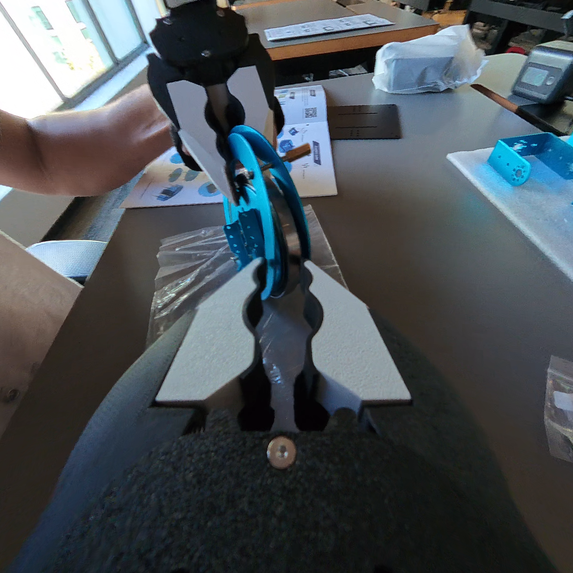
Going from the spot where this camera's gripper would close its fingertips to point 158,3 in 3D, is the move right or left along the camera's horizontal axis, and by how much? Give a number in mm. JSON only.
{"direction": "left", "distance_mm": 1712}

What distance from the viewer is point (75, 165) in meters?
0.304

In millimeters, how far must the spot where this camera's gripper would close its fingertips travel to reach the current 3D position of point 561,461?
189

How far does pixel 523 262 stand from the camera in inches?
8.26

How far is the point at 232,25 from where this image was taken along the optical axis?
0.184 meters

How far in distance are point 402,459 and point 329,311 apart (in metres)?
0.052

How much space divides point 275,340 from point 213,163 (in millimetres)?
136

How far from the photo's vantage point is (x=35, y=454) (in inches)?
6.22

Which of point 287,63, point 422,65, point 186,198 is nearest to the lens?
point 186,198

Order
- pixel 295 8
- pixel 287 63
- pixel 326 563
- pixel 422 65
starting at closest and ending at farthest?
pixel 326 563 < pixel 422 65 < pixel 287 63 < pixel 295 8

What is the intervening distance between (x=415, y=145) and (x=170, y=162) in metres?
0.371

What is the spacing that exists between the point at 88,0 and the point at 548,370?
416.9 cm

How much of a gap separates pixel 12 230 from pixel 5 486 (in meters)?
1.841

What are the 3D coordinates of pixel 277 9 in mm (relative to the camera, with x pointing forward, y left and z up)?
(1327, 52, 1528)

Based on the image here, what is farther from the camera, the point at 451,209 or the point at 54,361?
the point at 451,209

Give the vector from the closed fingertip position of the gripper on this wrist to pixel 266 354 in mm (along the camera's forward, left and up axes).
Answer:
(32, 14, -67)

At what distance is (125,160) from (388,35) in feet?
3.189

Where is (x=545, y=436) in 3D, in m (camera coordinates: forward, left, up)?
(0.139, -0.149, -0.087)

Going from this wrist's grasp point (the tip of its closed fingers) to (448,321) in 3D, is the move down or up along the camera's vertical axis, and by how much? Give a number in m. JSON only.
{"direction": "down", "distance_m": 0.042}

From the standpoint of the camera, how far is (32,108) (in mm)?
1773

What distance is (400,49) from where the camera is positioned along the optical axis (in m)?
0.434

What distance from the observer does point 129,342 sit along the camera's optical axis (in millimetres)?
201

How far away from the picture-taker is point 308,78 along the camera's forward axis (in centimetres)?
89.0

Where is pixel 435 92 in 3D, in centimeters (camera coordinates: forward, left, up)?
(44.6, -27.7, 36.1)

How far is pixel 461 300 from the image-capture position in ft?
0.638

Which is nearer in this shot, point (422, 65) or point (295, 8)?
point (422, 65)
